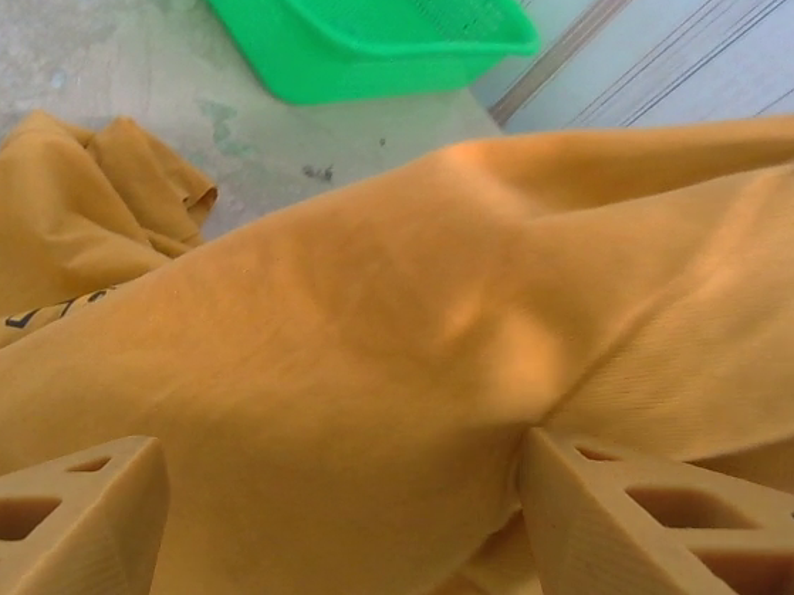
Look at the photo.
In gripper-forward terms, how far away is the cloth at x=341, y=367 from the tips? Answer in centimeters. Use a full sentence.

Depth-wise, along the approach, the cloth at x=341, y=367 lies in front of the fingers by 1.2 centimeters.

